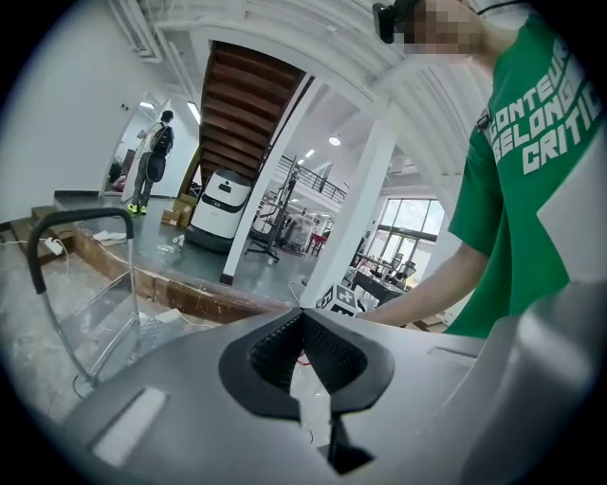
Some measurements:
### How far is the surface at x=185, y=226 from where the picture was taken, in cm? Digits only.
205.8

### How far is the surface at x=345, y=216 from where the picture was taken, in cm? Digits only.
133.7

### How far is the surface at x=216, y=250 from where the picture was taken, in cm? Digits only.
172.0

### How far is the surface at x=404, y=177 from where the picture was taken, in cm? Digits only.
581.5

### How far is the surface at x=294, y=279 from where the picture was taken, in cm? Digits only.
204.8

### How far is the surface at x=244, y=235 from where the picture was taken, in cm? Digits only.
121.2

